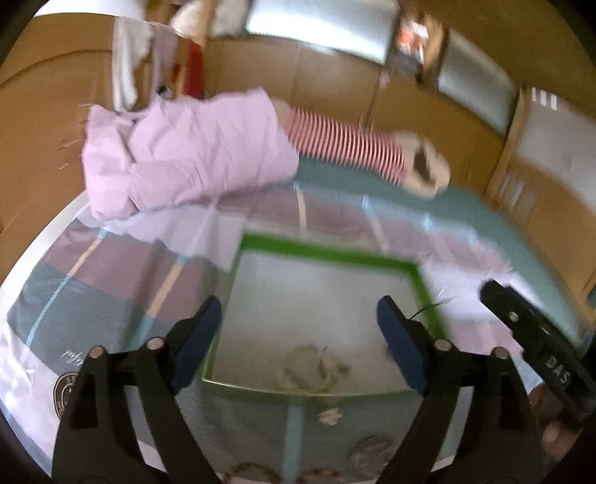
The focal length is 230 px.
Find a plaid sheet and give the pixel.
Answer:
[93, 268]

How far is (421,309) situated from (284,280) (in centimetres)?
21.2

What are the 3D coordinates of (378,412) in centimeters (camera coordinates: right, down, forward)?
(9.6, 21.1, 20.1)

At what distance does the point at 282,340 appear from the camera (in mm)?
260

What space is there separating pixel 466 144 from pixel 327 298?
1.37 metres

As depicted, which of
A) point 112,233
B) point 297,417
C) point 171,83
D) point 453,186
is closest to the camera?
point 297,417

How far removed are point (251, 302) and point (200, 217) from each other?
21.7cm

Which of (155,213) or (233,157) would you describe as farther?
(233,157)

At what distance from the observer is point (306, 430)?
0.583 ft

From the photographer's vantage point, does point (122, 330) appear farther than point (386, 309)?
Yes

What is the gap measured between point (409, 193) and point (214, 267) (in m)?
0.77

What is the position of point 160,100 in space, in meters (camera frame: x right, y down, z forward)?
(-0.312, -0.309, 0.381)

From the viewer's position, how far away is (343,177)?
0.77 m

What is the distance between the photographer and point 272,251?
0.32m

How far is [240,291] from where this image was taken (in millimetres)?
304

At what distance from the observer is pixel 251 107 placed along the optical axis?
54.8 cm

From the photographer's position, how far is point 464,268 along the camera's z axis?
1.579 feet

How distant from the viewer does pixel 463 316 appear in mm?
345
